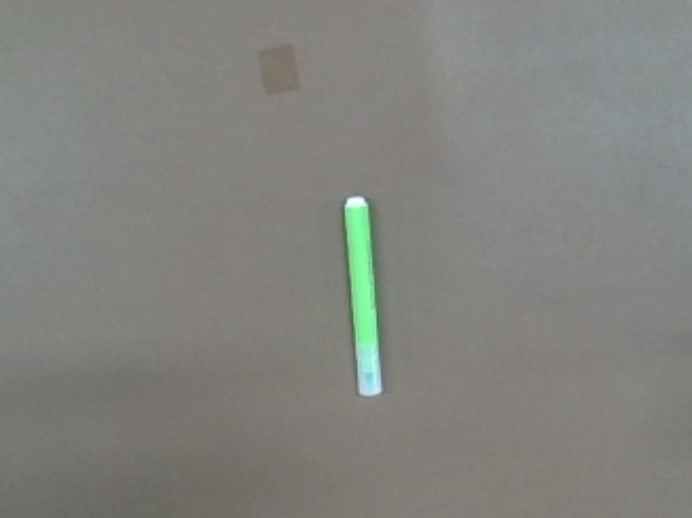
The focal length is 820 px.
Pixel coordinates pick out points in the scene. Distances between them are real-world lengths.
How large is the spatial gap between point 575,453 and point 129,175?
35.7 cm

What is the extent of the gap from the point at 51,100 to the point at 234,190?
0.449 feet

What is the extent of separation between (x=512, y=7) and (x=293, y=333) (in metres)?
0.257

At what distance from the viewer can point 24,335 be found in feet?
1.849

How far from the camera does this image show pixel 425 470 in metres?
0.555

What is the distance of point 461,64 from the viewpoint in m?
0.539

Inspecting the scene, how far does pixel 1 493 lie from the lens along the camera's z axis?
0.571 m

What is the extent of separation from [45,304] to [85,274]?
0.035 m

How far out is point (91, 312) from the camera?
0.561 meters

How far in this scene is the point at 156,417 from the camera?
563 mm

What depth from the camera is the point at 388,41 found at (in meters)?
0.540

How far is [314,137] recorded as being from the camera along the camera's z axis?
1.793 ft

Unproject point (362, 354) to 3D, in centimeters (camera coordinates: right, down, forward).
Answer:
(1.1, 6.5, 55.0)

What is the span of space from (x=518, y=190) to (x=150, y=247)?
0.819 feet

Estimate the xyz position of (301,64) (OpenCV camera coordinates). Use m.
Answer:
(-0.029, -0.127, 0.544)

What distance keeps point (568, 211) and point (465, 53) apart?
123 millimetres

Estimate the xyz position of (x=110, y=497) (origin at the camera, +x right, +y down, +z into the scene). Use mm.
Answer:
(-167, 169, 567)

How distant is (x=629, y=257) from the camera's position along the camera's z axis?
540mm
